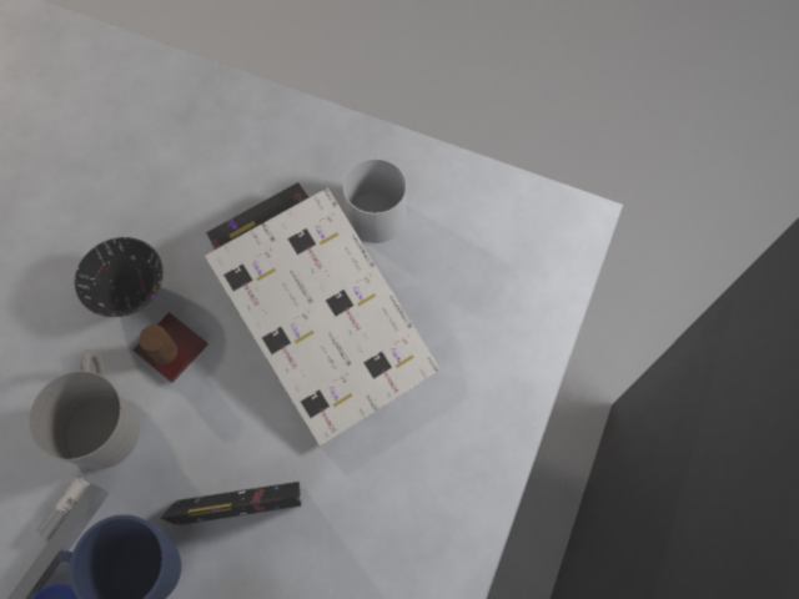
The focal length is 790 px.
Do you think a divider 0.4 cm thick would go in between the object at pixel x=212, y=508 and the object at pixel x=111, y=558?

yes

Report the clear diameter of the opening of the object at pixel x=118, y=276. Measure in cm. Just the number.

9.7

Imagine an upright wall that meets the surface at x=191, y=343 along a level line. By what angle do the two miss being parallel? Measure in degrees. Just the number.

90

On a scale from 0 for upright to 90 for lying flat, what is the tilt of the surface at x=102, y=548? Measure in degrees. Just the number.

6

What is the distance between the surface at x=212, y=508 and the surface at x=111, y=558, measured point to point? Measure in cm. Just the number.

13.0

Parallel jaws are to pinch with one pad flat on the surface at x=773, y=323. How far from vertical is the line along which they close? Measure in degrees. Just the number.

90

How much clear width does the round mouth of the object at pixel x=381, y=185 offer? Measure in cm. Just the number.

7.4

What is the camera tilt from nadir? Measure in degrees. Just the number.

22

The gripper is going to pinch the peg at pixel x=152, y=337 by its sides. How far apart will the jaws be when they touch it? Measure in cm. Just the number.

3.1

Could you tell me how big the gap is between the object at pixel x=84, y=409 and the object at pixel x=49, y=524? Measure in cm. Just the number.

1.0

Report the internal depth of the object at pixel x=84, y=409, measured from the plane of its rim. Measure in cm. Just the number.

8.6

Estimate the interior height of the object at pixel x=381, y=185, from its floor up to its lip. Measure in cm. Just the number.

7.7

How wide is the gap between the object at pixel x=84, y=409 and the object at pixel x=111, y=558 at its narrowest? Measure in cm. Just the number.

7.0

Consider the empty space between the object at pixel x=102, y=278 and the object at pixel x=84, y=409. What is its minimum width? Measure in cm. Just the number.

4.1

